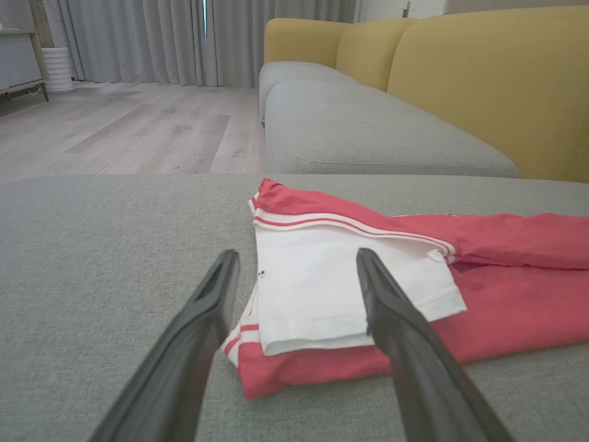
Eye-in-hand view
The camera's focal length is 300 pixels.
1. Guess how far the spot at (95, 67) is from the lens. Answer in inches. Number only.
126
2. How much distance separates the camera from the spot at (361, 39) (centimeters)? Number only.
195
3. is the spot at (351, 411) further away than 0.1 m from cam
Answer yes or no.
Yes
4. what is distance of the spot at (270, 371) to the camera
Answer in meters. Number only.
0.15
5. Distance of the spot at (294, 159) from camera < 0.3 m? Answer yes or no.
No
